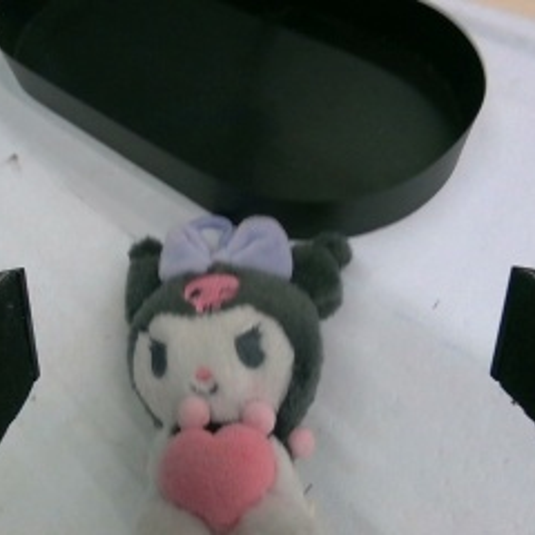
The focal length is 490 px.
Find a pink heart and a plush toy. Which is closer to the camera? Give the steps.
Pink heart: at (219, 467), depth ≈ 12.2 cm
Plush toy: at (232, 293), depth ≈ 15.1 cm
Depths: 12.2 < 15.1
Closer: pink heart
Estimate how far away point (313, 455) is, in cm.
17.1
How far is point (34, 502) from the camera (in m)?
0.174
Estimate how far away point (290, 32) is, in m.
0.287
